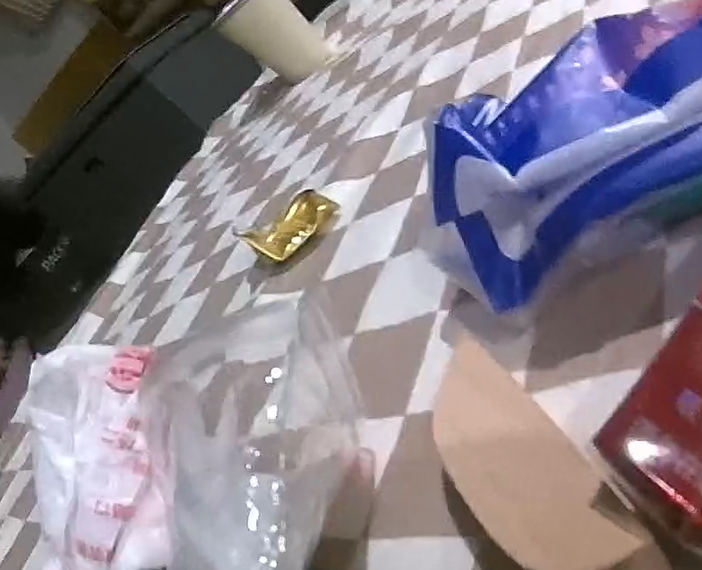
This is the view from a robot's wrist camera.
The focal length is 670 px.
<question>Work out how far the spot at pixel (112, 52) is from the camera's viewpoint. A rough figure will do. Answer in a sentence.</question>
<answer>Relative to the camera, the spot at pixel (112, 52) sits at a depth of 1.82 meters.</answer>
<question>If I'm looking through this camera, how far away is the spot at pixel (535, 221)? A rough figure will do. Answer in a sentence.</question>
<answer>The scene depth at the spot at pixel (535, 221) is 0.16 meters.</answer>
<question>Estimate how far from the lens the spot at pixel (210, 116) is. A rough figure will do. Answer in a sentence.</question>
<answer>The estimated depth of the spot at pixel (210, 116) from the camera is 1.54 meters.</answer>
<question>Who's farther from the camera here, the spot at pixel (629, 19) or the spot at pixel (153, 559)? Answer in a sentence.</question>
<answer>Between the spot at pixel (629, 19) and the spot at pixel (153, 559), the object deeper in the scene is the spot at pixel (153, 559).</answer>
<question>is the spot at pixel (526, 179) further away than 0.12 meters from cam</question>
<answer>yes</answer>
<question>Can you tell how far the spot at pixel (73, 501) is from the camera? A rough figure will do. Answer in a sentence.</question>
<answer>Seen from the camera, the spot at pixel (73, 501) lies at a depth of 0.18 meters.</answer>
